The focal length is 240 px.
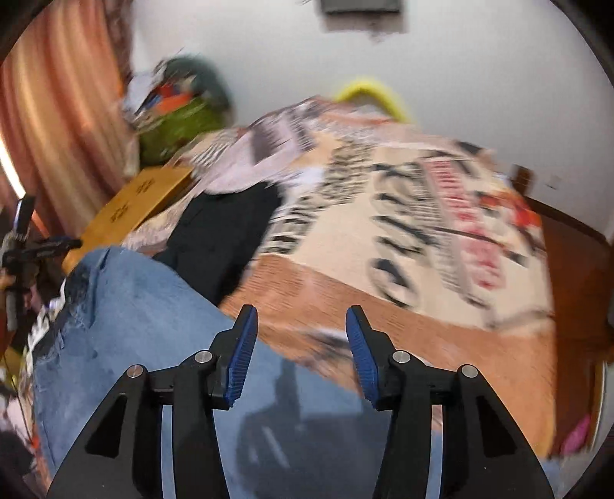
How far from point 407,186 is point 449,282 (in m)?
0.19

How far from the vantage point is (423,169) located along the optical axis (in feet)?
1.23

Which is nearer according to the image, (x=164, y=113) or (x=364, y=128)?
(x=364, y=128)

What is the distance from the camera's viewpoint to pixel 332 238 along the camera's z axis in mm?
286

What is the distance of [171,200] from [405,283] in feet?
2.21

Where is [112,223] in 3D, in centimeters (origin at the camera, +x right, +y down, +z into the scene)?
(-60.7, -10.1, 57.8)

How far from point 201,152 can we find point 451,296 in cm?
95.0

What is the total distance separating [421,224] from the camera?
1.001 feet

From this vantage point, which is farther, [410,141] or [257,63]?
[257,63]

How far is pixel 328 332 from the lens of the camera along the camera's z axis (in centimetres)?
21.6

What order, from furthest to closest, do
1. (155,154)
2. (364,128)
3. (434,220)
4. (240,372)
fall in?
(155,154) > (364,128) > (434,220) > (240,372)

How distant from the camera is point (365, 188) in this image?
38.4cm

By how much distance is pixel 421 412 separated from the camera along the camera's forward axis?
4.9cm

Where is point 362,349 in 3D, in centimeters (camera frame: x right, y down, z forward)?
(2.4, 3.8, 8.8)

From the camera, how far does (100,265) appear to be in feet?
0.92

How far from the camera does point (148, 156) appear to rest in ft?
4.45

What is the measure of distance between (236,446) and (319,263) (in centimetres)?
20.4
